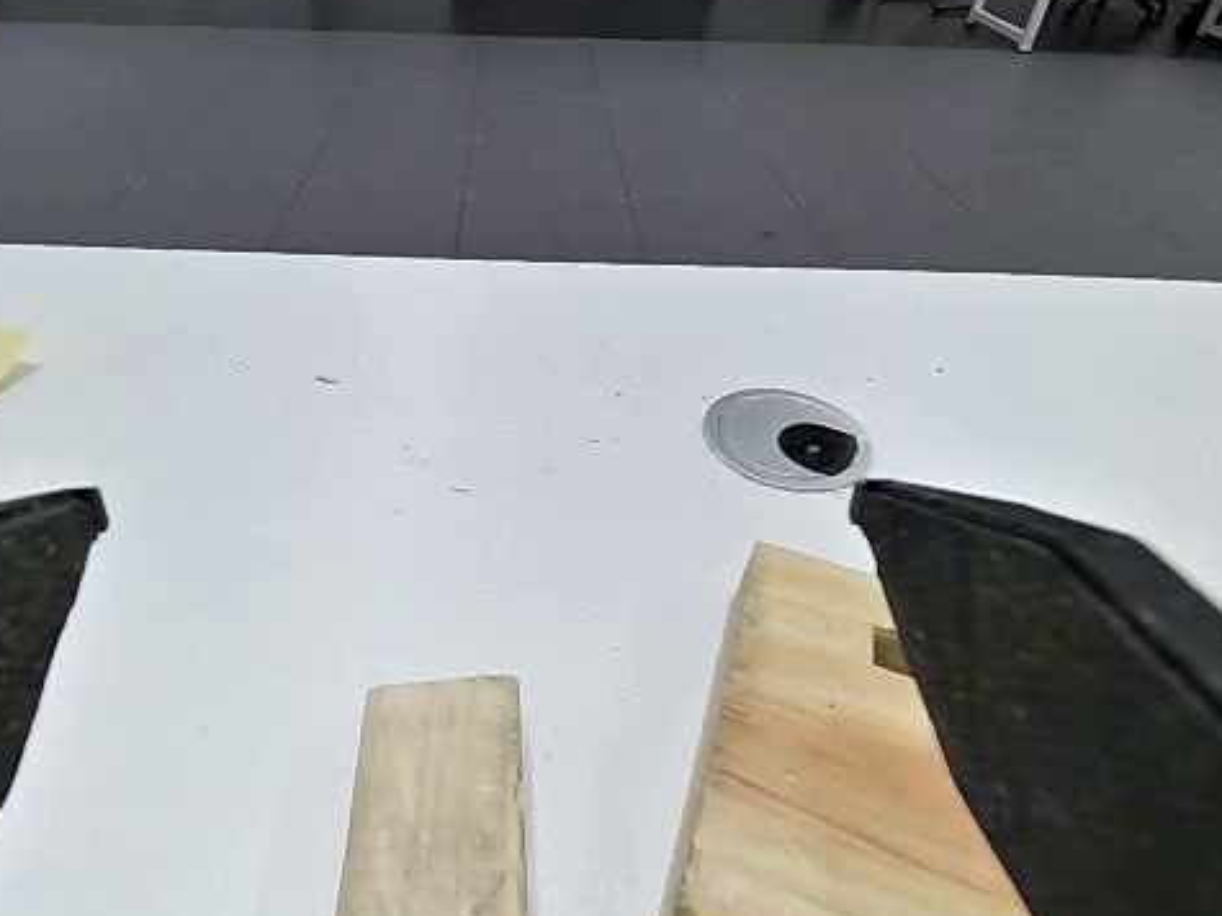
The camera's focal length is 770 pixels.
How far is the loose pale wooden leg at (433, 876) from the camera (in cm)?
15.6
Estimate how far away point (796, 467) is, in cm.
28.8
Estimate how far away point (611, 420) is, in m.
0.309
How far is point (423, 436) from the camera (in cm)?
29.9
